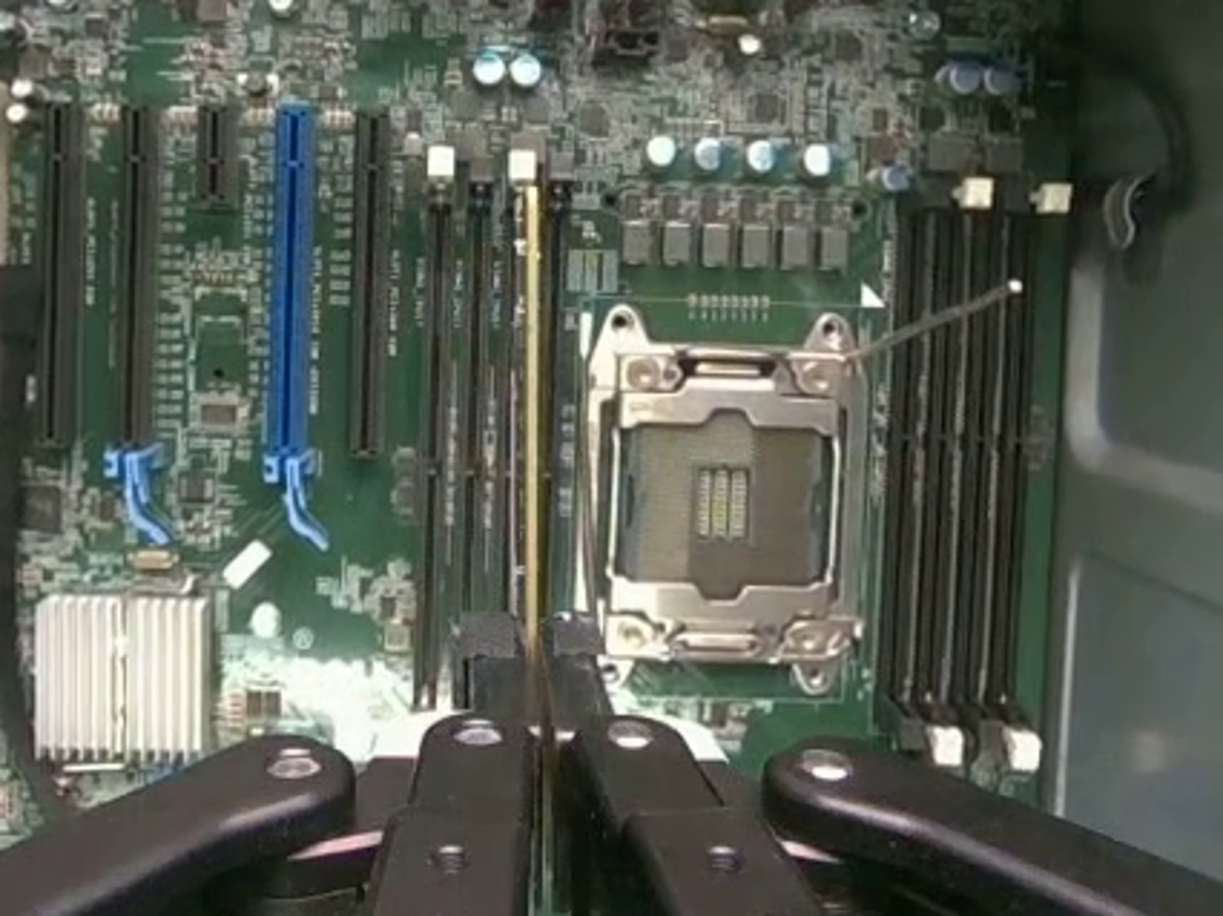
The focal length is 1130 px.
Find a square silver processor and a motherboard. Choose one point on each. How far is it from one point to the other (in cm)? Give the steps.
Square silver processor: at (722, 489), depth ≈ 30.2 cm
Motherboard: at (480, 277), depth ≈ 30.0 cm
Difference in the image plane ≈ 8.6 cm
Depth difference = 30.2 - 30.0 = 0.2 cm
Total distance = √(difference in the image plane² + depth difference²) = √(8.6² + 0.2²) = 8.6 cm
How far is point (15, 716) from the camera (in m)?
0.300
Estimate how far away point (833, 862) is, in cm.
9.7
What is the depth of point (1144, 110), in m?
0.275
